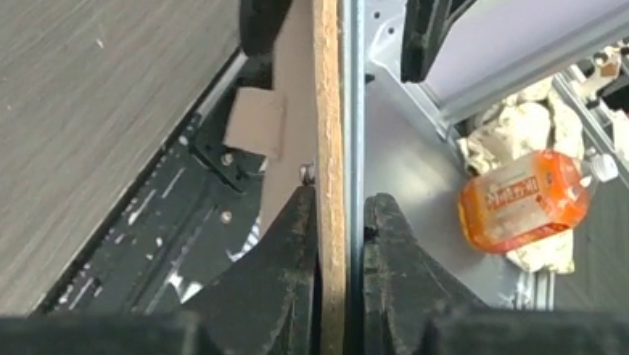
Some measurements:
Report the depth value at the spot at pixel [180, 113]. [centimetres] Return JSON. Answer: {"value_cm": 63.7}
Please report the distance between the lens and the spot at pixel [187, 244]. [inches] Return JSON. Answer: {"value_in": 23.1}
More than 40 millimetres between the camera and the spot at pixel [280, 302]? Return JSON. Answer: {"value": true}
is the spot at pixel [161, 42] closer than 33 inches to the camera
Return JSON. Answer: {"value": true}
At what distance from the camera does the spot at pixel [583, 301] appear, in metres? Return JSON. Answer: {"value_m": 3.167}
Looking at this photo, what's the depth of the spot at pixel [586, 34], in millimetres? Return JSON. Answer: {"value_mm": 853}
